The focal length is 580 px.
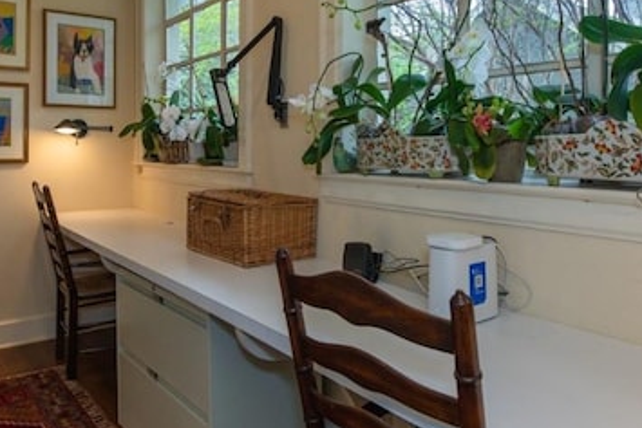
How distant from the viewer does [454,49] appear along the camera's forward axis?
1.61 m

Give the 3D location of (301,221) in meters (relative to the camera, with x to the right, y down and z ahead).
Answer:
(-0.08, 0.02, 2.22)

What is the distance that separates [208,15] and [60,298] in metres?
1.84

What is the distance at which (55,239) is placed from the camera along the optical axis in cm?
301

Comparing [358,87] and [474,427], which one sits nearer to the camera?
[474,427]

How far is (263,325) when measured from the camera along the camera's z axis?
4.74ft

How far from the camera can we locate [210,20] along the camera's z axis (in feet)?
10.4

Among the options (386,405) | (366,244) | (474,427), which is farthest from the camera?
(366,244)

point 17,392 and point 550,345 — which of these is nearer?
point 550,345

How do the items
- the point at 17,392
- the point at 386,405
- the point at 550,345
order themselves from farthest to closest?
the point at 17,392 → the point at 550,345 → the point at 386,405

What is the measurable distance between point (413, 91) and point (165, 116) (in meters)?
1.58

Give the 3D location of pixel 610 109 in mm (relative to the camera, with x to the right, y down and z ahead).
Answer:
(682, -251, 1383)

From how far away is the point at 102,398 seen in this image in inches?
112

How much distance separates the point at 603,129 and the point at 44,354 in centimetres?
322

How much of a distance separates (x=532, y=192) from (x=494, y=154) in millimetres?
142

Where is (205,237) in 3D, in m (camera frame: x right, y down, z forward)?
(-0.45, 0.09, 2.29)

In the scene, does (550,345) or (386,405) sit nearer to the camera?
(386,405)

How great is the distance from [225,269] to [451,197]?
803mm

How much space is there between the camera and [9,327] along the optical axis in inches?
140

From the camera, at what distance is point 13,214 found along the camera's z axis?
3499 mm

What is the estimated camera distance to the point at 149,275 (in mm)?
2046

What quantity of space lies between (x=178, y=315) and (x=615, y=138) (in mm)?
1403

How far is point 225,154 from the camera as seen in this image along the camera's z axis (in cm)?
302
